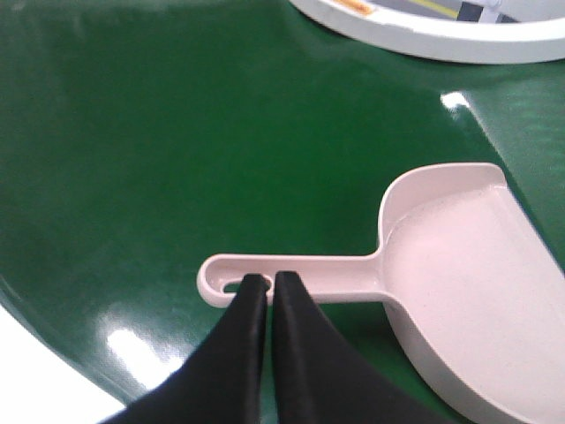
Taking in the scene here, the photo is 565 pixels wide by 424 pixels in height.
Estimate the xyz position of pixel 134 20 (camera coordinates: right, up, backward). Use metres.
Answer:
(-0.193, 0.244, -0.624)

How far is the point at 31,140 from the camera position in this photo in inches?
18.28

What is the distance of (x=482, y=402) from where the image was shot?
0.247 meters

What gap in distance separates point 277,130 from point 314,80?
0.099 meters

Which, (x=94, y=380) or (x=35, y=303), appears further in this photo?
(x=35, y=303)

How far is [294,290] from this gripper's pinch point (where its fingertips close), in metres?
0.018

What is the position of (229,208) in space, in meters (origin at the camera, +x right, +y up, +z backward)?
(-0.039, -0.015, -0.405)

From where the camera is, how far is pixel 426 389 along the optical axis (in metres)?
0.300

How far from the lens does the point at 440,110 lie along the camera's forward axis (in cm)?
49.4

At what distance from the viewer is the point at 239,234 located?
38.6 cm

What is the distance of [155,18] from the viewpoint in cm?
62.7

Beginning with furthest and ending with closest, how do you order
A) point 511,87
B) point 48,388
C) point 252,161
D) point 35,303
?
point 511,87, point 252,161, point 35,303, point 48,388

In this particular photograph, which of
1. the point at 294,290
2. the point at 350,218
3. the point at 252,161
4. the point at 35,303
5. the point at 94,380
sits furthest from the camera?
the point at 252,161

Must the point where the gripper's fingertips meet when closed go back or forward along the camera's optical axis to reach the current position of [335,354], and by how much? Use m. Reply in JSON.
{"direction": "back", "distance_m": 0.035}

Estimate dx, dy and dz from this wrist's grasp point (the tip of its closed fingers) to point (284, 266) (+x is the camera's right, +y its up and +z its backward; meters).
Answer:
(0.009, -0.016, -0.152)

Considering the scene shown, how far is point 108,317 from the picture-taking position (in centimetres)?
33.7

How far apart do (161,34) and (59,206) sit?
0.303 m

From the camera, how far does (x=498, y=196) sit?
0.408 metres

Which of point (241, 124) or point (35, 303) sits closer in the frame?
point (35, 303)

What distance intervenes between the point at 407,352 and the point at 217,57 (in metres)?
0.419

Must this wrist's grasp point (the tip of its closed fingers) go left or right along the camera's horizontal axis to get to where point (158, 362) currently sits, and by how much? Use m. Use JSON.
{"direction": "left", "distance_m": 0.081}

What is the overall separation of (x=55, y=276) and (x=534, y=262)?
39.5cm

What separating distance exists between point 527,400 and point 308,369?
28.0 centimetres

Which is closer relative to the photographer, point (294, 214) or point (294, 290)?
point (294, 290)

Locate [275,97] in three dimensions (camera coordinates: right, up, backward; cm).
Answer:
(0.6, 11.1, -51.1)

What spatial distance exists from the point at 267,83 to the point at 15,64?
32.0 centimetres

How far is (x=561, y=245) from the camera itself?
379mm
